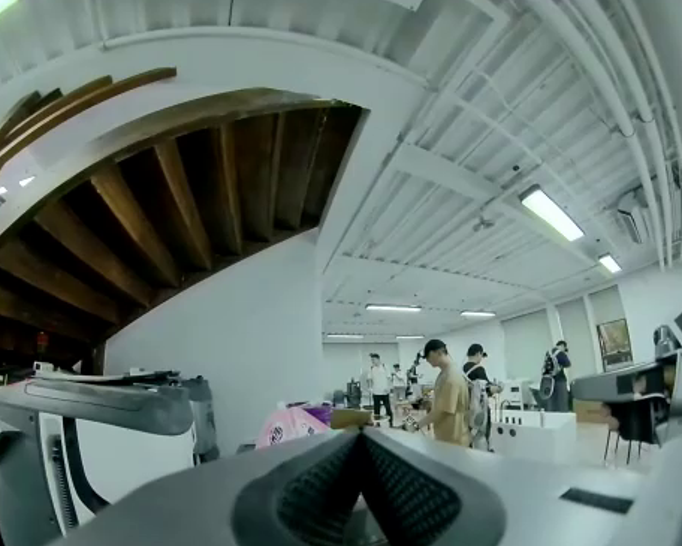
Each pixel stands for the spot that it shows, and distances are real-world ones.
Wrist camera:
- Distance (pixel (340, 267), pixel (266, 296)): 1.47m
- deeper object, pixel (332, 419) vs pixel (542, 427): pixel (542, 427)
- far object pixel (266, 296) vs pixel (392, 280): pixel (392, 280)
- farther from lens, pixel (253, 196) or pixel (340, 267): pixel (340, 267)
